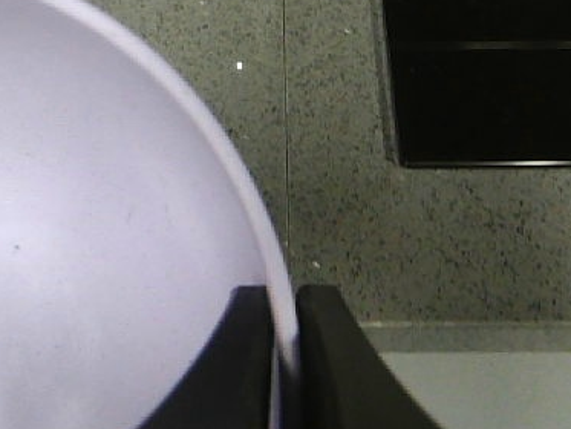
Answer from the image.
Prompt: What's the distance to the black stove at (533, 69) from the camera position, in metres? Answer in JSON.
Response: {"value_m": 0.428}

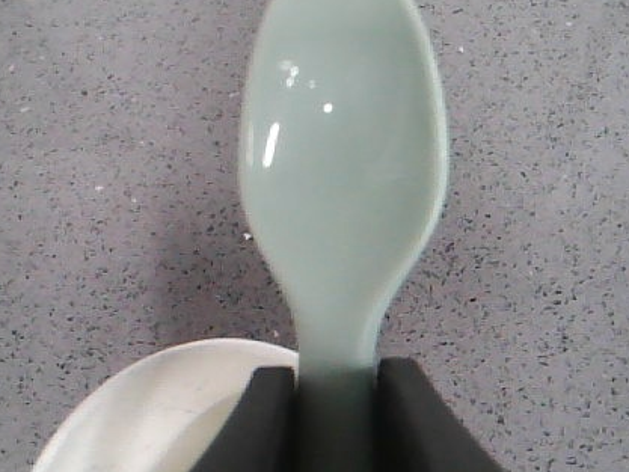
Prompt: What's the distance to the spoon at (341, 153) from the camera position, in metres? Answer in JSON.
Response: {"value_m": 0.140}

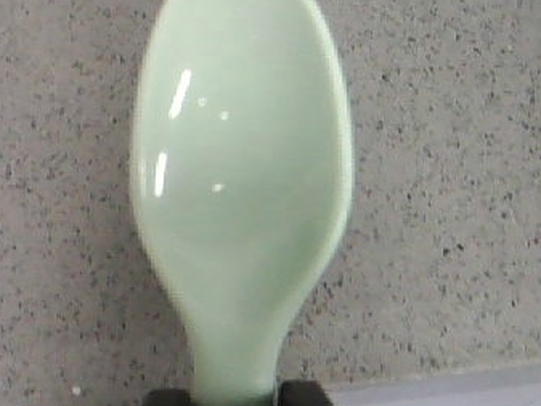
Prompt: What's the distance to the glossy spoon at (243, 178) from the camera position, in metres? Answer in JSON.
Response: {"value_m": 0.144}

